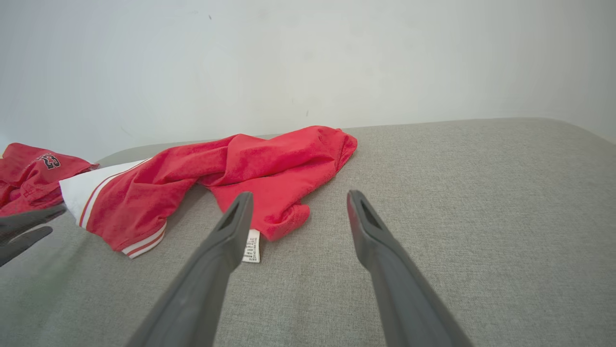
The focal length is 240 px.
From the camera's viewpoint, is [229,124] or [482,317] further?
[229,124]

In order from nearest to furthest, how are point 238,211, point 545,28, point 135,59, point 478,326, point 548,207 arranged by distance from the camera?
point 238,211 < point 478,326 < point 548,207 < point 545,28 < point 135,59

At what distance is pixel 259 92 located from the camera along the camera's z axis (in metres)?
0.600

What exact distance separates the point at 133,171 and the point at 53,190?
242 millimetres

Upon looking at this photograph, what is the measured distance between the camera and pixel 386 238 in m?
0.082

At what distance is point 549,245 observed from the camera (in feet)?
0.628

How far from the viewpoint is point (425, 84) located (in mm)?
535

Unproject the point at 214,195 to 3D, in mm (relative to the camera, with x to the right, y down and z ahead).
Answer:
(-125, 6, 311)

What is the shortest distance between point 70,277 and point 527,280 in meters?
0.452

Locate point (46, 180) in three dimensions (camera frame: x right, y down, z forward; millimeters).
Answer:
(-448, -20, 377)

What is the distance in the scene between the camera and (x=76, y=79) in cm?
64.9

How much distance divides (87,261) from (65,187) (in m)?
0.103

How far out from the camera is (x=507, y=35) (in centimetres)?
45.9

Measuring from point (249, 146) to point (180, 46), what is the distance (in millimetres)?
458

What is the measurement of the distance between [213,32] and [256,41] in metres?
0.106

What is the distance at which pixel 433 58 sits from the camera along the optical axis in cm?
50.4

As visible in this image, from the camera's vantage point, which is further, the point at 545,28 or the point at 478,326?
the point at 545,28

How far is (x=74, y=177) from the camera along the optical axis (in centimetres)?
29.8

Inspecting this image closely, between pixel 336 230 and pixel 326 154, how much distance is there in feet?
0.364

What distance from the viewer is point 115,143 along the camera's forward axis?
2.465 ft

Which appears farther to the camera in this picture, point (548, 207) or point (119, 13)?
point (119, 13)

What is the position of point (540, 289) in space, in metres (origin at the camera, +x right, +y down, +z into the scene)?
(0.175, 0.074, 0.168)

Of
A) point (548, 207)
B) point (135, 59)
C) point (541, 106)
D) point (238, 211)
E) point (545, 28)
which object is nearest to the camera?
point (238, 211)
